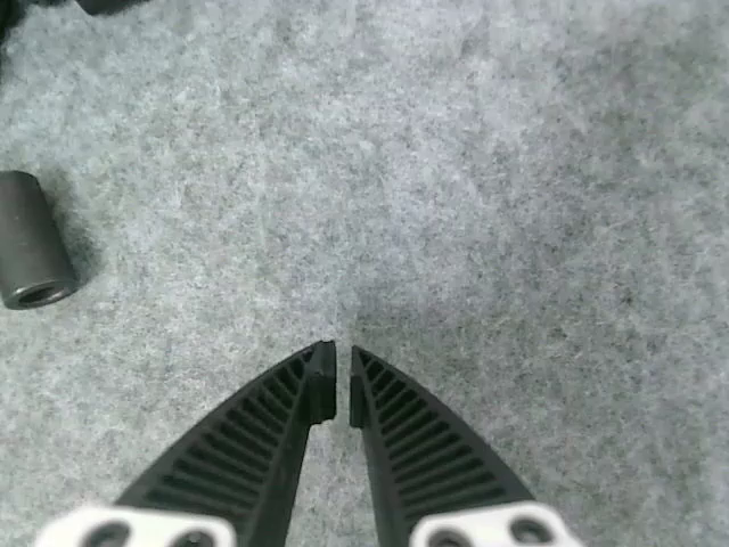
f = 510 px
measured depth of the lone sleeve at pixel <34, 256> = 0.13m
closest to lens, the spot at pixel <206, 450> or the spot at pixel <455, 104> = the spot at pixel <206, 450>
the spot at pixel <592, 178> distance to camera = 0.14m
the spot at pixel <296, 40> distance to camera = 0.15m
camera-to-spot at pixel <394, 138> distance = 0.14m
